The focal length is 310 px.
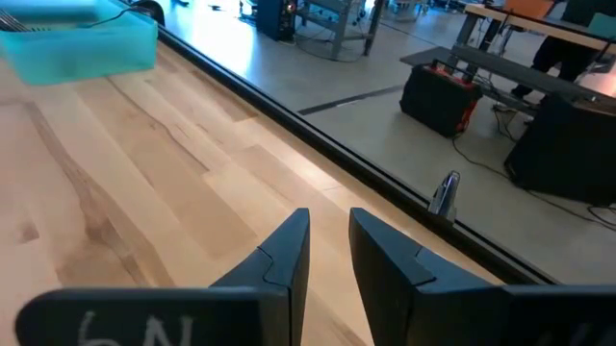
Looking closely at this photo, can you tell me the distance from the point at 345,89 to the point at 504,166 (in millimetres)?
1300

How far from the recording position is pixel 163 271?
0.219 metres

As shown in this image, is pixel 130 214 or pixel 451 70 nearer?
pixel 130 214

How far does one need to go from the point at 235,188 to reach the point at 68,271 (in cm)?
13.6

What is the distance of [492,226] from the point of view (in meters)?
1.615

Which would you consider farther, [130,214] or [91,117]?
[91,117]

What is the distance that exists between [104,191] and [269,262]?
0.836 feet

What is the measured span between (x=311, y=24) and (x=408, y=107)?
2.047m

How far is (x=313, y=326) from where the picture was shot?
0.682ft

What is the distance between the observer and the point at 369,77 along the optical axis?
290.1 cm

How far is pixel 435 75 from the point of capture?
7.403 feet

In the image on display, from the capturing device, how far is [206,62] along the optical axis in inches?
19.27

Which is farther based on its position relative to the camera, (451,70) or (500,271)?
(451,70)

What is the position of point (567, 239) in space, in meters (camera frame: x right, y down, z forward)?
(1.377, 0.370, 1.636)

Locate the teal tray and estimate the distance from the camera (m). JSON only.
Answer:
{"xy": [78, 43], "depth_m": 0.403}

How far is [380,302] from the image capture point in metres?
0.079

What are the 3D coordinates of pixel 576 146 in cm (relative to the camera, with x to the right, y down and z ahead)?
(153.1, -13.1, 176.1)

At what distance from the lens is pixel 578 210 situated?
1.851 metres
